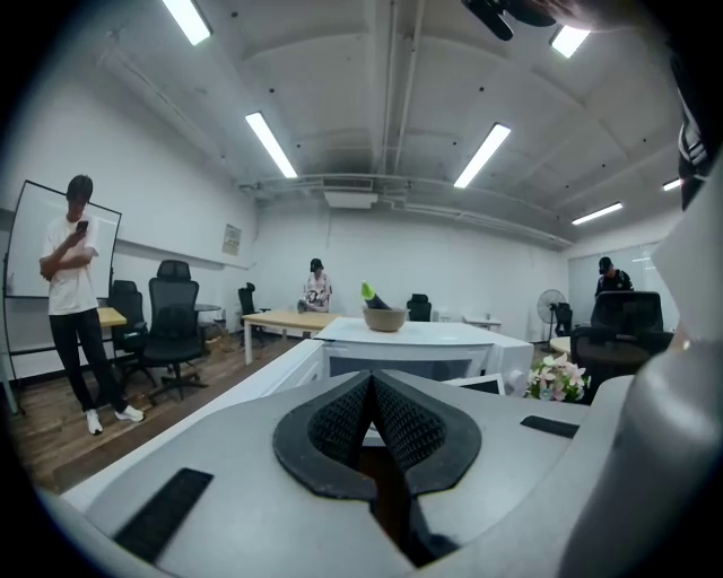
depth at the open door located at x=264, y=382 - 0.15 meters
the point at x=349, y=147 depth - 2.47 meters
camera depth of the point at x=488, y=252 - 3.53 meters
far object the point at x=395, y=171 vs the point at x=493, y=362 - The point at x=395, y=171
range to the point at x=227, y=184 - 2.53 meters
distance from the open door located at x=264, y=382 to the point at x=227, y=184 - 4.14 meters
